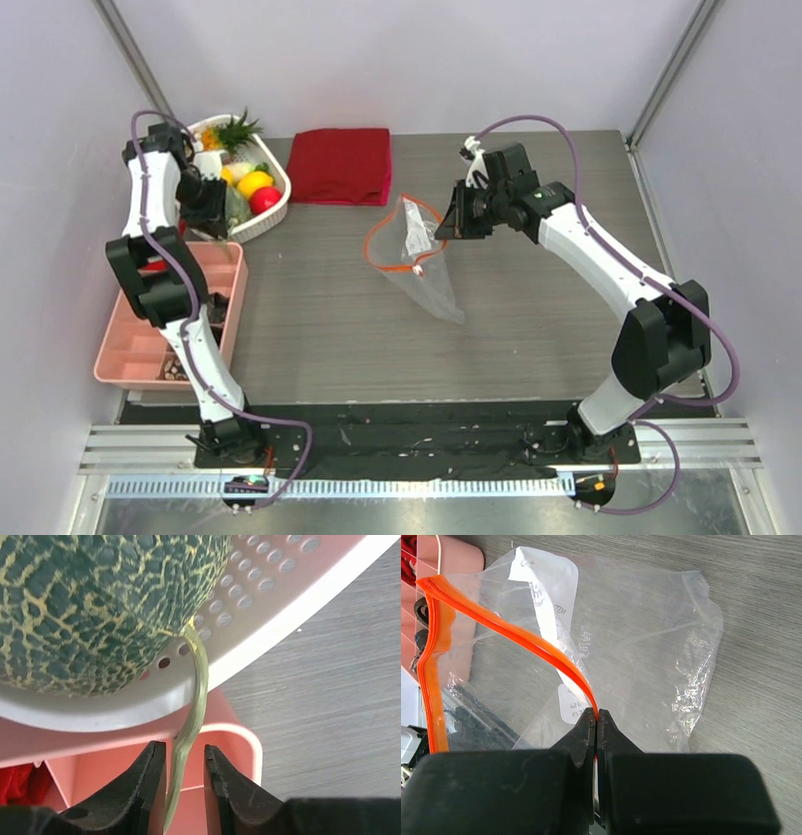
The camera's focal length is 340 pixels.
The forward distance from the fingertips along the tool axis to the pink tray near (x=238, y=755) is 3.3 cm.
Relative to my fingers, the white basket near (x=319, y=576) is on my right.
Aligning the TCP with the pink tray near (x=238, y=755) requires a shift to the right.
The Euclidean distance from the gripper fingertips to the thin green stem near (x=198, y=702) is 2.2 cm.
